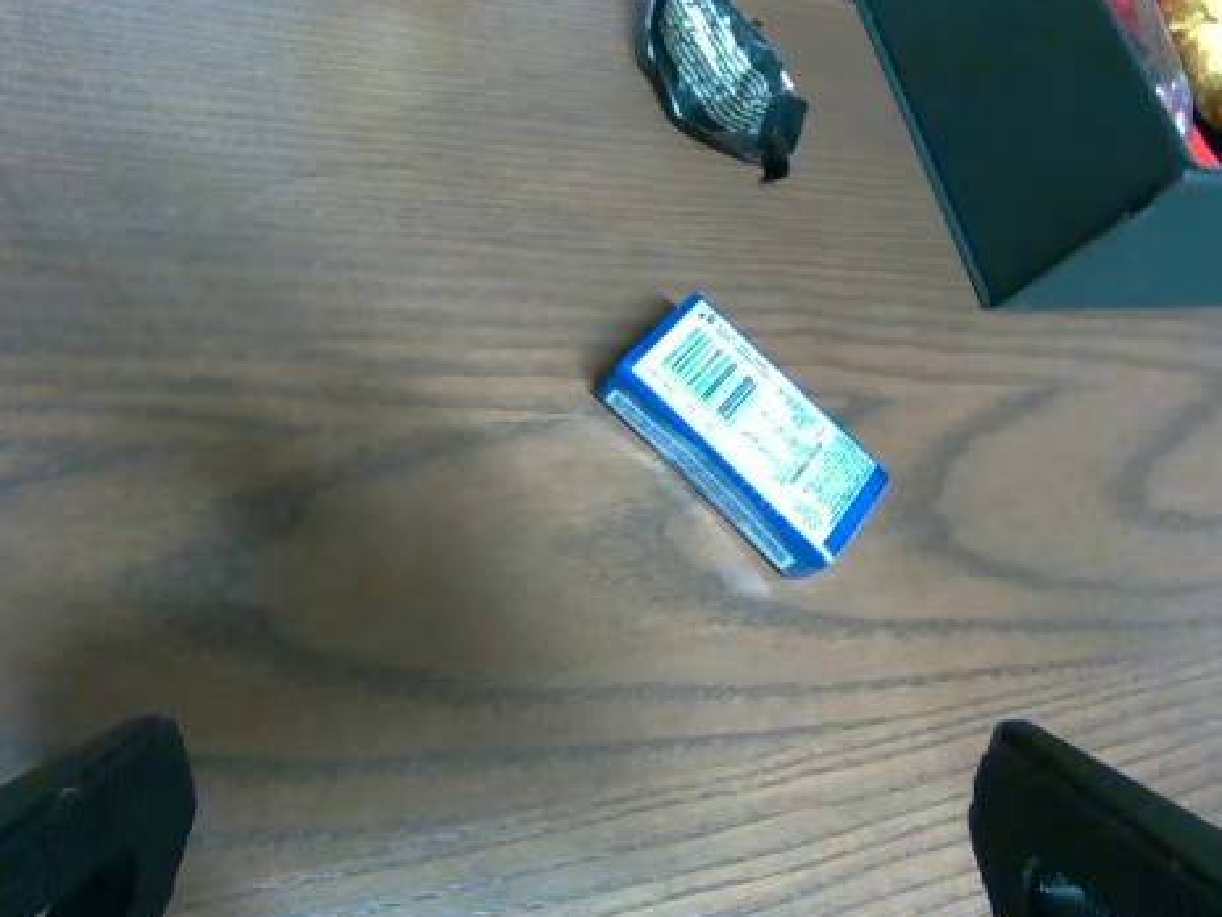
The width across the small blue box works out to 3.9 cm.
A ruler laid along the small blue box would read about 7.5 cm.
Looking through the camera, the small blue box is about 22.7 cm away.
